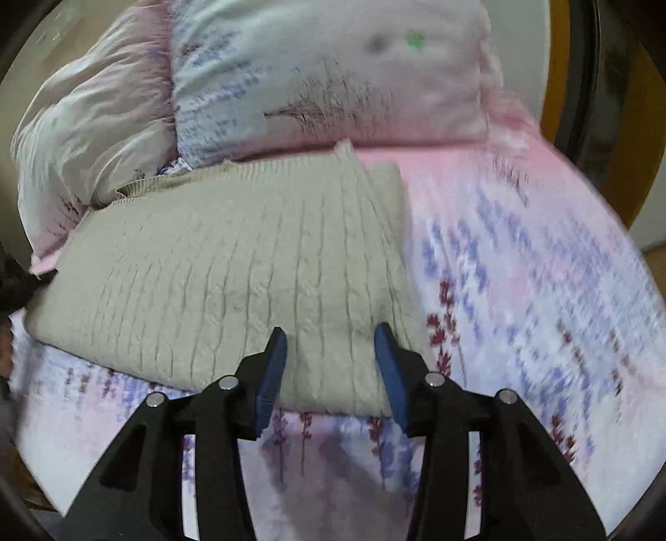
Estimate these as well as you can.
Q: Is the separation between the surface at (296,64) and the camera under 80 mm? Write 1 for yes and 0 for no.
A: 0
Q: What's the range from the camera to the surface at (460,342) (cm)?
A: 12.5 cm
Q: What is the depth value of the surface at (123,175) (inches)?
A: 9.9 in
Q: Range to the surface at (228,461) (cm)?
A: 4.5 cm
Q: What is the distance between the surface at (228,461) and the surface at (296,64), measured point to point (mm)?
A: 286 mm
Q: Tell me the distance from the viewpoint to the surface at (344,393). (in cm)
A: 10.8 cm
